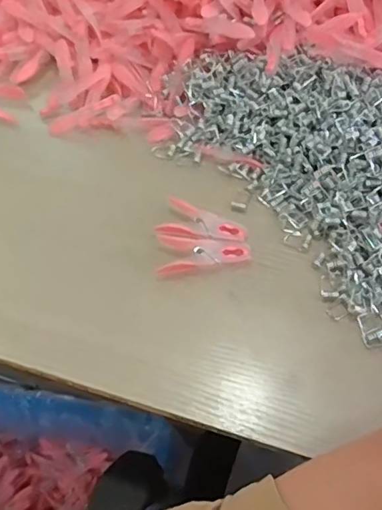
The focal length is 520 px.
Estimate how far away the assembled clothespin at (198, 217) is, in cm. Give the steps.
Endpoints: (159, 225), (245, 240)
Physical span ≈ 7.5 cm
Apparent span = √((245 - 159)² + (240 - 225)²) = 87 px
Distance = focal length × physical span / apparent span = 520 × 7.5 / 87 = 44.8 cm
